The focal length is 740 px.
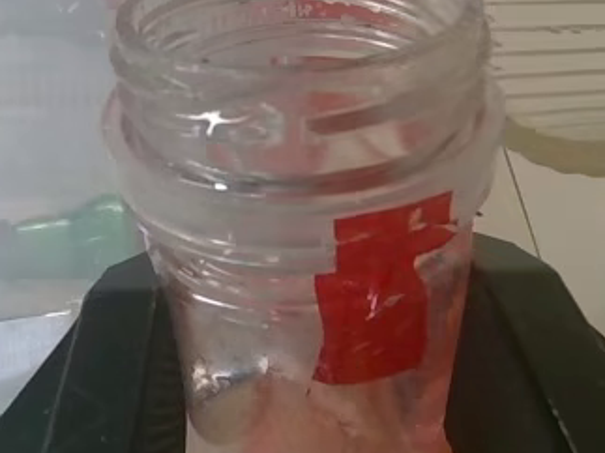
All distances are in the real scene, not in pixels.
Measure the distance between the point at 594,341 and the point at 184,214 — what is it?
0.04 metres

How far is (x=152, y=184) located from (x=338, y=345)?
0.94 inches

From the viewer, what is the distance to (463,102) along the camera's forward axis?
0.224 feet

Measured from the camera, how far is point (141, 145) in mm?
68

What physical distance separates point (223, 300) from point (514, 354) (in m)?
0.03

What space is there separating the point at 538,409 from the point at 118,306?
39 millimetres

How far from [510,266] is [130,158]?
0.127 ft

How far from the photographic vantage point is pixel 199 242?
0.224ft

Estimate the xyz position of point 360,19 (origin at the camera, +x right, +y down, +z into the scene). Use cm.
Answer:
(0.6, -2.2, 7.9)

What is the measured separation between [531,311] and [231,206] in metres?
0.03

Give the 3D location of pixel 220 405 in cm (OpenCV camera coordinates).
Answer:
(-0.9, 1.9, 7.8)

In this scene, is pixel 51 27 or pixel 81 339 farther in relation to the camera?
pixel 51 27

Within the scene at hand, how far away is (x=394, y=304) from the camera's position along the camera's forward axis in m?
0.07

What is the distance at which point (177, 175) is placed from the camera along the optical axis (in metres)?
0.07

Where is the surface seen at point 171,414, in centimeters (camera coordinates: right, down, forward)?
(-1.3, 1.8, 7.2)

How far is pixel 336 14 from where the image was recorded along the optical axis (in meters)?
0.08

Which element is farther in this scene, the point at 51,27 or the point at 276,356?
the point at 51,27

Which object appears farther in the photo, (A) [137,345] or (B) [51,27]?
(B) [51,27]

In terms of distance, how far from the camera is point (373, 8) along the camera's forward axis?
0.260ft

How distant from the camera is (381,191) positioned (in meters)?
0.07

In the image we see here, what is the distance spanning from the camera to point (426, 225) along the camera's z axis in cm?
6.9
